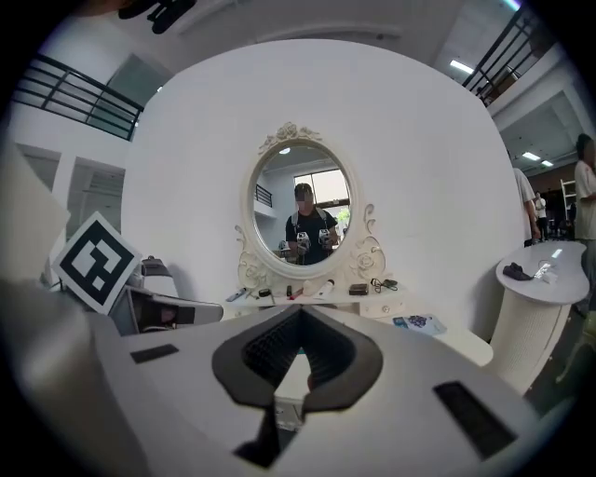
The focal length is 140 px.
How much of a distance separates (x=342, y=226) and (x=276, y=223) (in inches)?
11.24

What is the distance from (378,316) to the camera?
0.407 meters

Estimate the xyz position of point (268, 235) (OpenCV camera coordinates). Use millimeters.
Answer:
(-146, -11, 621)

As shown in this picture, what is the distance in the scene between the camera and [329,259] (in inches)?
21.92

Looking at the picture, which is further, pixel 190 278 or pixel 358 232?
pixel 190 278

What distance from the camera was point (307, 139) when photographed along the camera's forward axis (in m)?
0.549

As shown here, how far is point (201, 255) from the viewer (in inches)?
26.60

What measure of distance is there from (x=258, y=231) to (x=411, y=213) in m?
0.665

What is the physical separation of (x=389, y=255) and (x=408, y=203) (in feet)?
0.757

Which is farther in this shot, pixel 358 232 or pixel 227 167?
pixel 227 167

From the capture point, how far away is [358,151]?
0.518m

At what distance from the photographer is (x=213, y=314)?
14.5 centimetres

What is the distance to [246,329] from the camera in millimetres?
67

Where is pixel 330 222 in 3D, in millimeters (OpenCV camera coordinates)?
(120, -64, 572)

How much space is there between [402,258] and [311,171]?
0.533 meters

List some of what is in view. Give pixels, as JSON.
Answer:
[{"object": "mirror", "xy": [304, 219]}]

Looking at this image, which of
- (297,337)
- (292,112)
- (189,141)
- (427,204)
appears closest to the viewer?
(297,337)

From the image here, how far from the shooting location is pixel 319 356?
0.253 feet
